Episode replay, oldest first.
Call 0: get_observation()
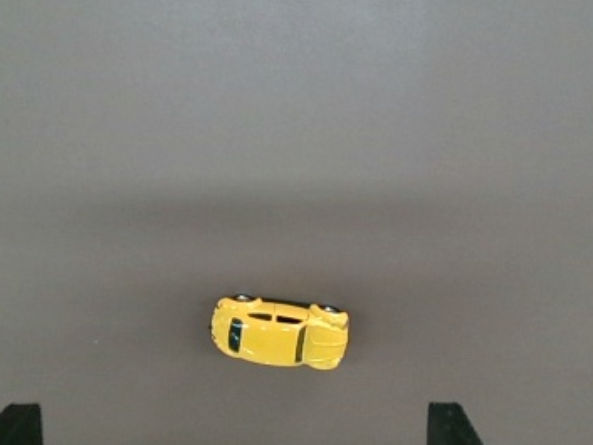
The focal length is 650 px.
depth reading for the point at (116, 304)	20.7 inches
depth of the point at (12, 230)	20.2 inches
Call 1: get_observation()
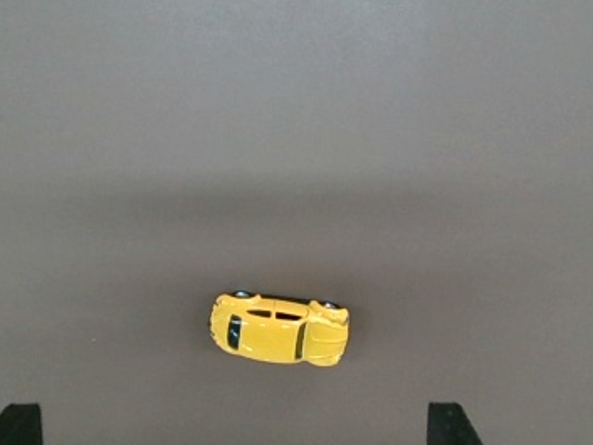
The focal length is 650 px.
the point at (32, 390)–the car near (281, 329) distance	8.6 inches
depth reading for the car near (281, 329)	19.2 inches
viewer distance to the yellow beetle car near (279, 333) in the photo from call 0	19.4 inches
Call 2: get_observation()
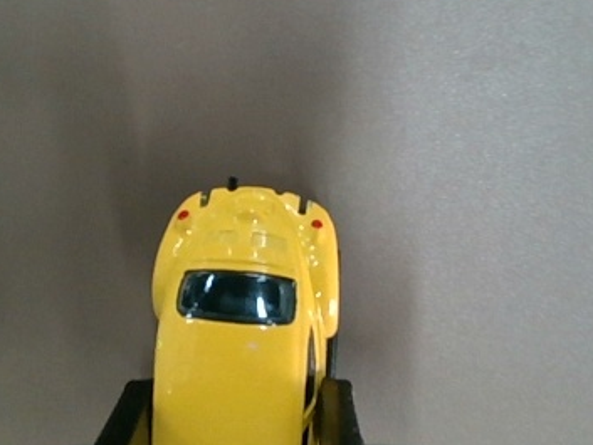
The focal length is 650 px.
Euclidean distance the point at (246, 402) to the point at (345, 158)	2.7 inches
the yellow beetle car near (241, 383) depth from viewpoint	5.6 inches
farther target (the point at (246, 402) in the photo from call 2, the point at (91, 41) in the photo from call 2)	The point at (91, 41) in the photo from call 2
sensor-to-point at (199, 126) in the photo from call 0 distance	19.6 inches
